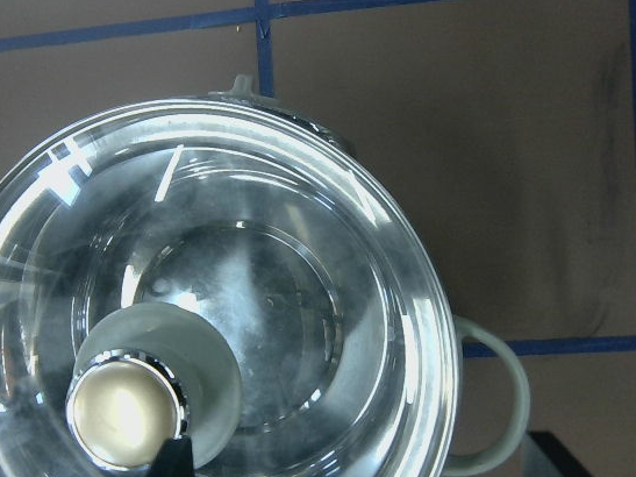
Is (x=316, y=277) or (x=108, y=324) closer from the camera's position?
(x=108, y=324)

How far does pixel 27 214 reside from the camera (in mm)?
260

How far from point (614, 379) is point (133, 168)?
32.4 cm

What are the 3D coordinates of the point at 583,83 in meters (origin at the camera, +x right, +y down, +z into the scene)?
(0.172, -0.101, 0.348)

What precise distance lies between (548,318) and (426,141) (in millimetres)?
142

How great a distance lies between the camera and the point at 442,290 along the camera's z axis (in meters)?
0.231

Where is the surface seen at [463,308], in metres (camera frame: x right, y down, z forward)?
(0.097, 0.047, 0.360)

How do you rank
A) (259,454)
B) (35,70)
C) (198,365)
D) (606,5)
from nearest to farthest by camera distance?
(198,365) < (259,454) < (606,5) < (35,70)

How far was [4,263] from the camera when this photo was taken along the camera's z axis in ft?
0.859

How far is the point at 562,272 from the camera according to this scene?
352mm

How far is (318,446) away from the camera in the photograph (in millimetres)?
300

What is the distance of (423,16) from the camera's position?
35.9cm

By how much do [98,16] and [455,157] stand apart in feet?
0.886

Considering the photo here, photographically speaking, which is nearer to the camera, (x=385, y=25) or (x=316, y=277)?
(x=316, y=277)

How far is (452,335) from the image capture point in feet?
0.759

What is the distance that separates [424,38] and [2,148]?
12.28 inches

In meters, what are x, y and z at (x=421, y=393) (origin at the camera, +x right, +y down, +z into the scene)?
(0.047, 0.071, 0.243)

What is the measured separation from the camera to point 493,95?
13.96 inches

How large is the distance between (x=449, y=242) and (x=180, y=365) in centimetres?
22.5

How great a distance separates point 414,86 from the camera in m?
0.360

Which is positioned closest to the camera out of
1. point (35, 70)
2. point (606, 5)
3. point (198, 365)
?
point (198, 365)

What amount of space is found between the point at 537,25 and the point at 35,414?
0.375 m
